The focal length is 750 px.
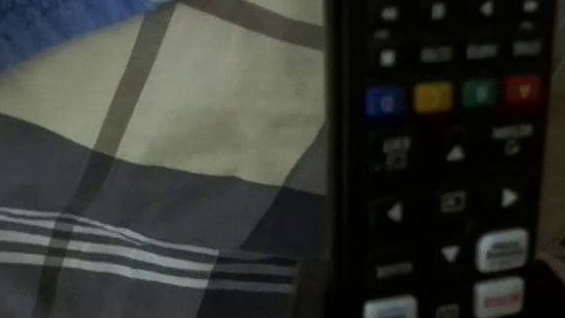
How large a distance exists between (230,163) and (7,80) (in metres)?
0.09

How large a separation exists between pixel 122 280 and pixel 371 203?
0.26 m

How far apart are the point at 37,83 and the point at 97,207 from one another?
7.3cm

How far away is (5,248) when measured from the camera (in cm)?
34.8

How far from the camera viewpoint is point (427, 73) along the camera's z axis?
13.3 cm

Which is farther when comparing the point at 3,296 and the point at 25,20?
the point at 3,296

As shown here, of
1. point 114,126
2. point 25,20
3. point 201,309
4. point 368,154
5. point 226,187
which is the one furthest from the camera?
point 201,309

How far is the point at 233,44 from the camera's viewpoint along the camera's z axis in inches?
10.92

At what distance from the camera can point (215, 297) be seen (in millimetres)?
388

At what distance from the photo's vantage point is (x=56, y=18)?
259 millimetres

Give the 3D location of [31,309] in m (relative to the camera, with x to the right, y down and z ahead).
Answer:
(-0.126, 0.076, 0.373)

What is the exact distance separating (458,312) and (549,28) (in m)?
0.06

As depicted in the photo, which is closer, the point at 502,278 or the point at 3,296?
the point at 502,278

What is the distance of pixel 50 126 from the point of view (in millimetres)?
297

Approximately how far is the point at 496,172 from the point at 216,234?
0.748ft

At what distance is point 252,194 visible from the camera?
0.34 meters

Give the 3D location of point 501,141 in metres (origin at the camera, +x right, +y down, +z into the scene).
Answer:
(0.041, -0.003, 0.141)

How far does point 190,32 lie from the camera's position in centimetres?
27.2

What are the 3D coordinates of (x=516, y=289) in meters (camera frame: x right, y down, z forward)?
(0.047, 0.026, 0.149)

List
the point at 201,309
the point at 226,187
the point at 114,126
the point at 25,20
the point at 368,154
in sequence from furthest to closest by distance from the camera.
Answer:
1. the point at 201,309
2. the point at 226,187
3. the point at 114,126
4. the point at 25,20
5. the point at 368,154

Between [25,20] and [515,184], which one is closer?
[515,184]

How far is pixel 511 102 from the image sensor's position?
13.9 cm

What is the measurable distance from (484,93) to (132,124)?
18.9cm
